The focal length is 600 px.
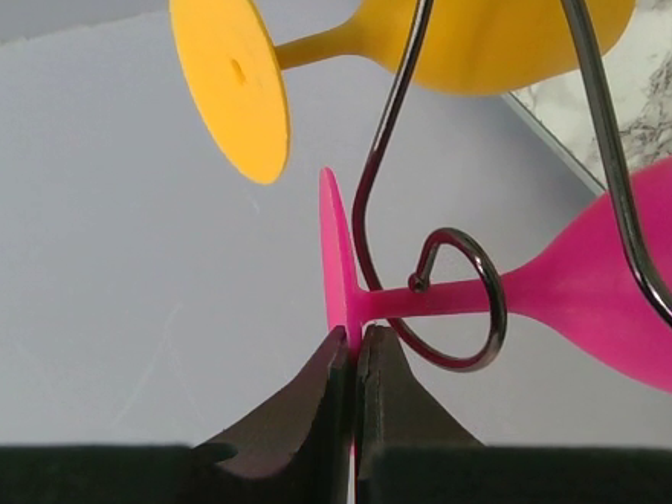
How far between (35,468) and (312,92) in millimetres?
552

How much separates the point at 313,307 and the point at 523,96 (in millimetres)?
276

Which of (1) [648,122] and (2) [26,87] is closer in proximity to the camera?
(1) [648,122]

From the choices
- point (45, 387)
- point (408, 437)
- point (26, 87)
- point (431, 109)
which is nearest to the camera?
point (408, 437)

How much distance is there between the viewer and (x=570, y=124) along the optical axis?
496 millimetres

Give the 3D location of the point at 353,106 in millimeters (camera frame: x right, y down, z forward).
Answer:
(17, -135, 561)

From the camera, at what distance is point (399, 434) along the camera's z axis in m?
0.080

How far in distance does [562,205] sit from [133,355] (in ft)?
1.246

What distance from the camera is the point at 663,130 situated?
16.81 inches

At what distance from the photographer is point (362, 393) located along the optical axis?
0.100 m

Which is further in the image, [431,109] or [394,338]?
[431,109]

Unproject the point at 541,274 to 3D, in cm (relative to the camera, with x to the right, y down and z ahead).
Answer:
(5.6, 0.6, 15.9)

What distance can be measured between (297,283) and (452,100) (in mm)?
271

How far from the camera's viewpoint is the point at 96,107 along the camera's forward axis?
19.97 inches

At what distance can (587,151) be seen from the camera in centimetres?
49.3

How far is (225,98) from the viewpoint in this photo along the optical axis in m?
0.207

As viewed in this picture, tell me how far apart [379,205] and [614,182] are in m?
0.391

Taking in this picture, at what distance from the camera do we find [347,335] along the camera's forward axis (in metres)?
0.133

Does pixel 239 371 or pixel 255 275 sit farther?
pixel 255 275

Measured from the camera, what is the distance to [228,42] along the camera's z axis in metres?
0.187

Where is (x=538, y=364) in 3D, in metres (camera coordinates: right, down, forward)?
(0.151, 0.084, 0.434)

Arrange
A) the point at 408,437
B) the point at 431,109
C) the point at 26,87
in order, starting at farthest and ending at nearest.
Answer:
the point at 431,109
the point at 26,87
the point at 408,437

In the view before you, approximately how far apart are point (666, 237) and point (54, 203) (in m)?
0.416
